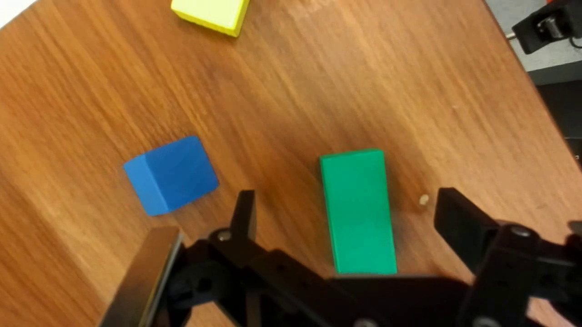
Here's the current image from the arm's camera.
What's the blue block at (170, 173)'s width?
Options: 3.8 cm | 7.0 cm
3.8 cm

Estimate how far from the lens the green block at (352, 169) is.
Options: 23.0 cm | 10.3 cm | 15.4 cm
15.4 cm

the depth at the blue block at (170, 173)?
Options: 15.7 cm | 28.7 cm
15.7 cm

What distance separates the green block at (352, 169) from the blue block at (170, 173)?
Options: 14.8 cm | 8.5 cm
8.5 cm

